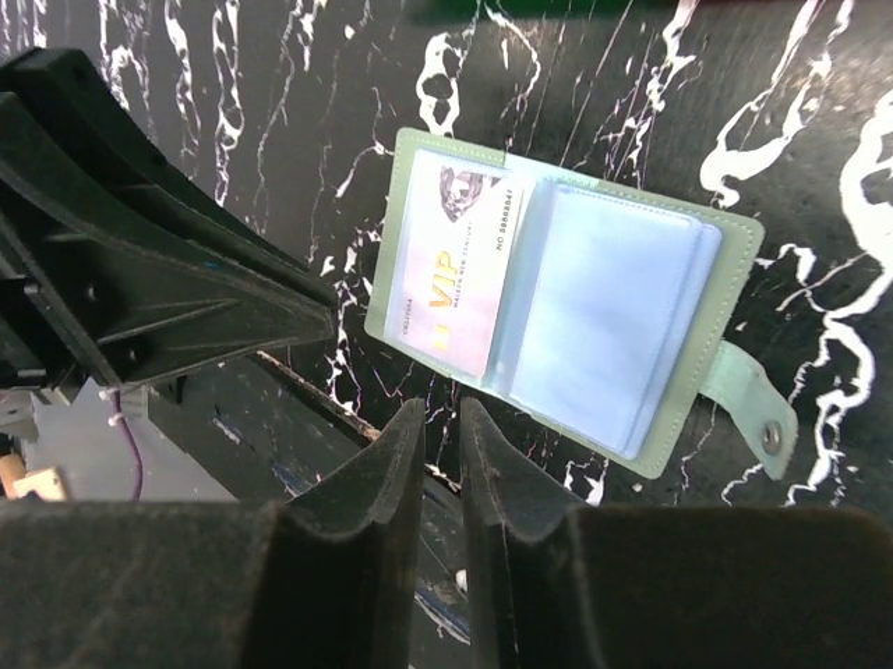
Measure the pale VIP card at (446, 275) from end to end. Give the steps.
Actual size ≈ 8.8 cm
Opposite edges: (427, 352), (475, 165)
Size in the image = sqrt((475 - 427)^2 + (352 - 165)^2) = 193 px
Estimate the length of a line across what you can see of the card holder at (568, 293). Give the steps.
Actual size ≈ 17.5 cm
Opposite edges: (379, 261), (757, 363)
Size in the image = sqrt((757 - 379)^2 + (363 - 261)^2) = 392 px
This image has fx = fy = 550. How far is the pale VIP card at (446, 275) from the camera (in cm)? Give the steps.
Distance = focal length * actual size / size in the image = 550 * 8.8 / 193 = 25.1 cm
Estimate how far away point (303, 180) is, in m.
0.30
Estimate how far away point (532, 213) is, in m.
0.22
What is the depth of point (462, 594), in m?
0.30
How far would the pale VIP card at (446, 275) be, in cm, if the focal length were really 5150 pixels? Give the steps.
Distance = focal length * actual size / size in the image = 5150 * 8.8 / 193 = 234.8 cm
